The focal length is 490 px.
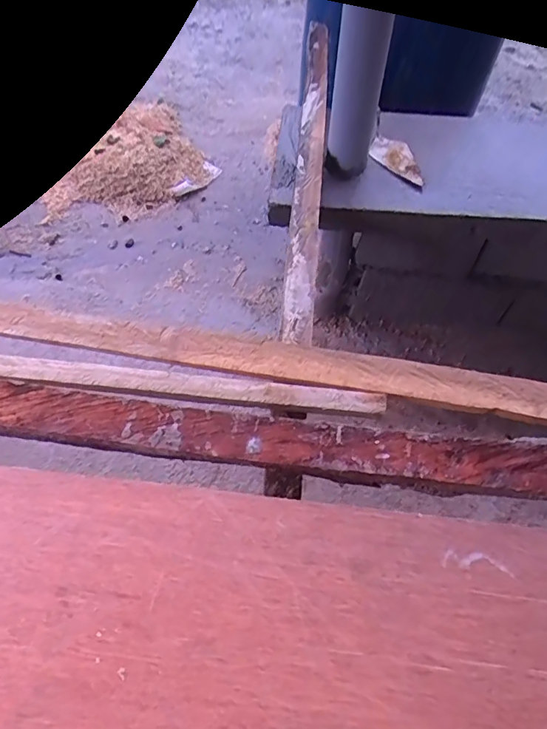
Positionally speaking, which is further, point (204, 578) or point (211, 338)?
point (211, 338)

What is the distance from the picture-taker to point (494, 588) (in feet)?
1.736

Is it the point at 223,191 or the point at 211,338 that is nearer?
the point at 211,338

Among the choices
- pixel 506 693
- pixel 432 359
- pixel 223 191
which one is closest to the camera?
pixel 506 693

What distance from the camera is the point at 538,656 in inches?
19.56

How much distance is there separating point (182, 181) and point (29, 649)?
1.554 meters

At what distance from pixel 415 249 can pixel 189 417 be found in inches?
29.09

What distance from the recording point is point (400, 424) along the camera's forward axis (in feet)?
4.083

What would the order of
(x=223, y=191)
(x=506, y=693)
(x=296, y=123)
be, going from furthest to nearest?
(x=223, y=191) > (x=296, y=123) > (x=506, y=693)

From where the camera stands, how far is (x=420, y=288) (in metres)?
1.266

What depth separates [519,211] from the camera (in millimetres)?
977

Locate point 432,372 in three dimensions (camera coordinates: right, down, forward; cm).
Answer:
(22.4, 1.1, 69.4)

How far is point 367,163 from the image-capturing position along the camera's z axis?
39.07 inches

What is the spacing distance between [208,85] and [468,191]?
150.9 cm

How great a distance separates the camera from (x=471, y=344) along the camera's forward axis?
1401 millimetres

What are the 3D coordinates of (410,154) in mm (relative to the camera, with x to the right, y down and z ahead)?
(287, -440, 1029)

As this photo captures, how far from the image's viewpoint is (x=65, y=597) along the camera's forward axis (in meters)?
0.517

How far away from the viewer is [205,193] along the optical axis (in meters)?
1.766

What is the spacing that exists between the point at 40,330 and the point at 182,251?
92.0cm

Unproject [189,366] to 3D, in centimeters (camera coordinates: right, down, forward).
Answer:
(-12.2, 0.3, 71.7)

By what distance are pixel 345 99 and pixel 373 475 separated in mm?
687

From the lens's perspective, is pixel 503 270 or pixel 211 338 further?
pixel 503 270

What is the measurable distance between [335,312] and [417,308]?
8.73 inches
